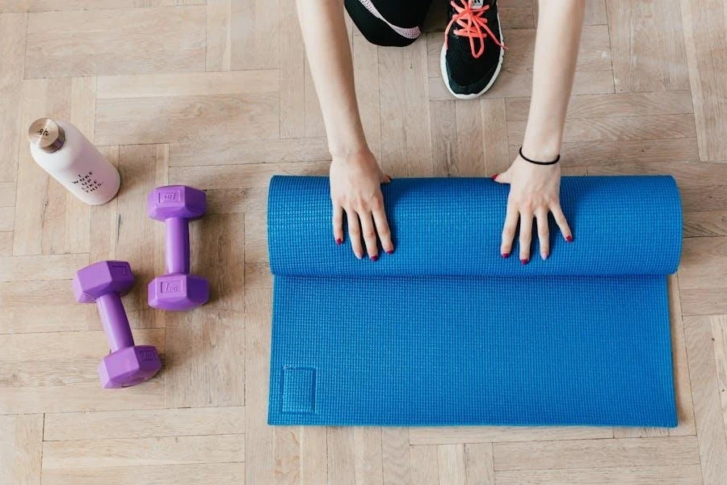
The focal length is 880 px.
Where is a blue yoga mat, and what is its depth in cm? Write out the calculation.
Location: (475, 309)
Edges: (275, 315), (666, 302)
Apparent span = √((666 - 275)² + (315 - 302)²) = 391 px
True span ≈ 58.6 cm
Depth = focal length · true span / apparent span = 880 · 58.6 / 391 = 131.9 cm
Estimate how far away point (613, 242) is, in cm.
125.9
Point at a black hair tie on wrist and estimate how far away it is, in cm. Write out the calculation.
Location: (539, 162)
Edges: (520, 156), (557, 162)
Apparent span = √((557 - 520)² + (162 - 156)²) = 37 px
True span ≈ 5.2 cm
Depth = focal length · true span / apparent span = 880 · 5.2 / 37 = 123.7 cm
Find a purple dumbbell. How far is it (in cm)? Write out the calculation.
Location: (115, 324)
Edges: (96, 263), (135, 384)
Apparent span = √((135 - 96)² + (384 - 263)²) = 127 px
True span ≈ 19.0 cm
Depth = focal length · true span / apparent span = 880 · 19.0 / 127 = 131.7 cm
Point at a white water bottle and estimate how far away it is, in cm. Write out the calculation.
Location: (73, 161)
Edges: (31, 124), (113, 197)
Apparent span = √((113 - 31)² + (197 - 124)²) = 110 px
True span ≈ 16.2 cm
Depth = focal length · true span / apparent span = 880 · 16.2 / 110 = 129.6 cm
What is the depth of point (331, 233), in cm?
126.2
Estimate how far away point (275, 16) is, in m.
1.493
